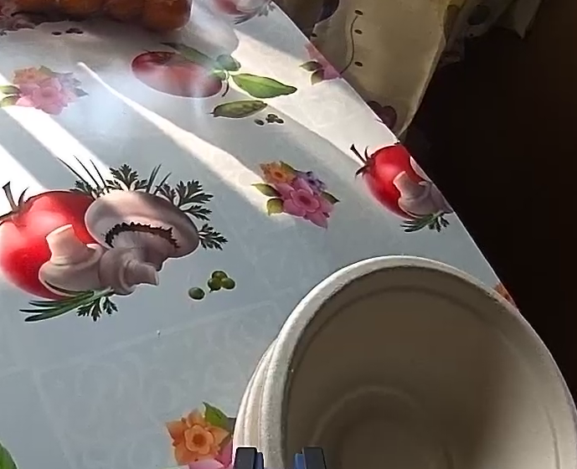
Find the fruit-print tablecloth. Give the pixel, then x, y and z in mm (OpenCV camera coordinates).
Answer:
(76, 358), at (-86, 47, 191)

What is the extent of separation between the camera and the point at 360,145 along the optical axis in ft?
1.292

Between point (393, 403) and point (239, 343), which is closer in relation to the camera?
point (393, 403)

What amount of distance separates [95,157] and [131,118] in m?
0.048

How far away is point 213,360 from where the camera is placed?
0.717ft

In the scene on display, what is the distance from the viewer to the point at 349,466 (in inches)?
6.99

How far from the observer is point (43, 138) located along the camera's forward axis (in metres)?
0.267

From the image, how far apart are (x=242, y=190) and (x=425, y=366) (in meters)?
0.158

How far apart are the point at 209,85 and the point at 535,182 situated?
0.753 m

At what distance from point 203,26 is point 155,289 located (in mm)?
305

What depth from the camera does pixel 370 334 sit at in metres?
0.181

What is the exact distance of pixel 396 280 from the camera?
177 mm

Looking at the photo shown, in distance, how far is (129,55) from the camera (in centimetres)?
36.2

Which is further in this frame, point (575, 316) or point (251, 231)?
point (575, 316)

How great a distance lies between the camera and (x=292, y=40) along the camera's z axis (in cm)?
44.0

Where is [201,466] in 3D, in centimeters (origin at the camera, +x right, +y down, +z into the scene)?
(-3.4, 8.9, 18.2)

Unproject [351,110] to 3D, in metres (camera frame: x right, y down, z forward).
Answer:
(0.050, -0.101, 0.407)

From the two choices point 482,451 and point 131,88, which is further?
point 131,88
